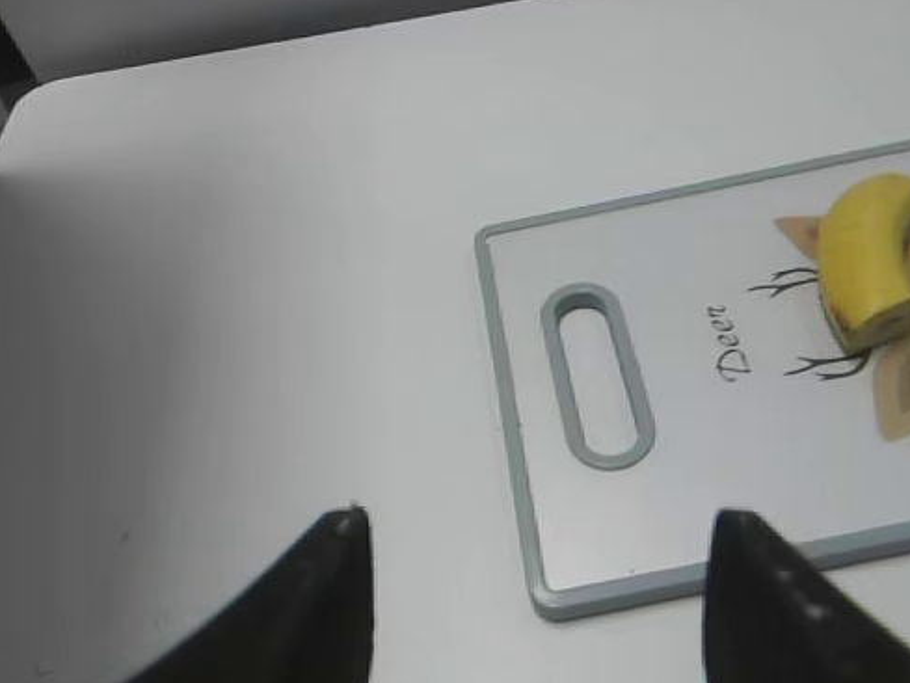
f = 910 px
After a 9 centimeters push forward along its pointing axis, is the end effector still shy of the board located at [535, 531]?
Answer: yes
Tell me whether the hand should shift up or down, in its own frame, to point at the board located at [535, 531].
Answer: down
